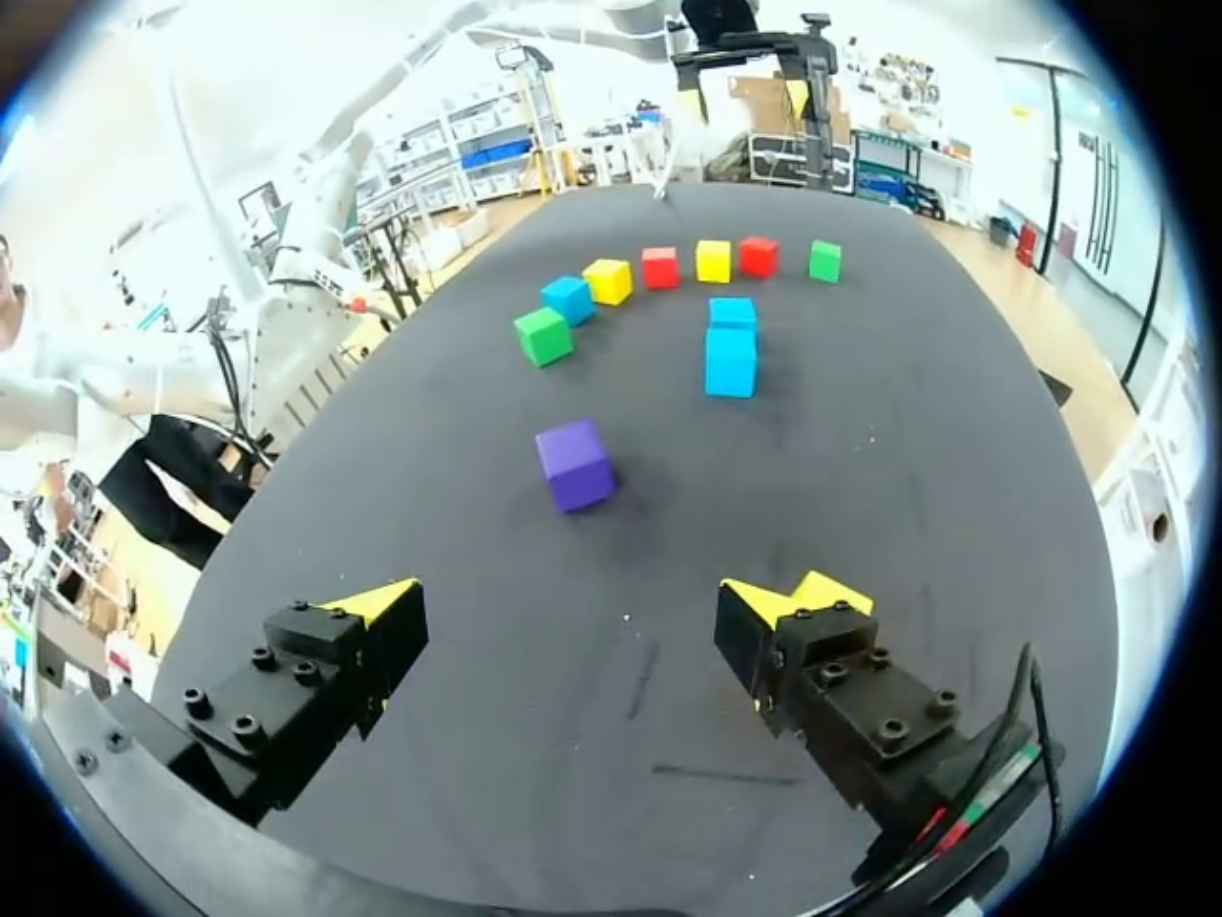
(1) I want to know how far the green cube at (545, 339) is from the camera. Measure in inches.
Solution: about 11.0 inches
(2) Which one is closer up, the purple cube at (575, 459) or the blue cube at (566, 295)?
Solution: the purple cube
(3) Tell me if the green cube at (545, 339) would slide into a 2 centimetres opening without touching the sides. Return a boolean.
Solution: false
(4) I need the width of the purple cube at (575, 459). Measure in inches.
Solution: about 1.2 inches
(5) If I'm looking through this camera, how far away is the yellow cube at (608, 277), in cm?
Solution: about 31.8 centimetres
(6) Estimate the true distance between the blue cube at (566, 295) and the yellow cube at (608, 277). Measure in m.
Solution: about 0.043 metres
